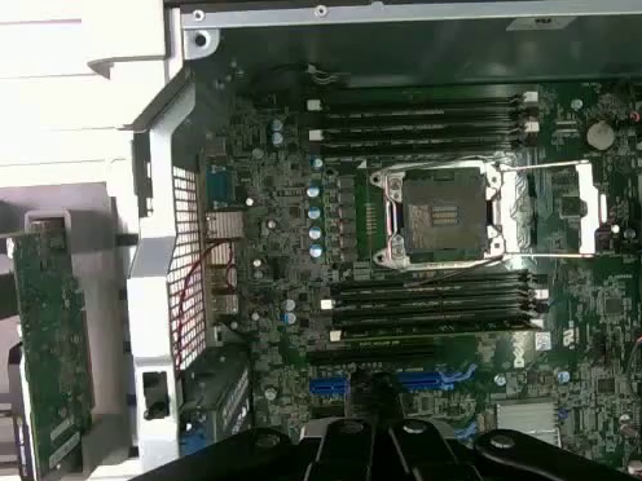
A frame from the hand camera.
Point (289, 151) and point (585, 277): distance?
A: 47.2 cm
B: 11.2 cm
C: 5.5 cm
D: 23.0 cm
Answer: D
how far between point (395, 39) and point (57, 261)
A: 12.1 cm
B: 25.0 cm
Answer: B
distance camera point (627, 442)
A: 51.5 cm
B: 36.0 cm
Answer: B
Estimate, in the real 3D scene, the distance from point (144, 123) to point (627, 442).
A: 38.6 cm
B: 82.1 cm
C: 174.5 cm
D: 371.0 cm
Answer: A
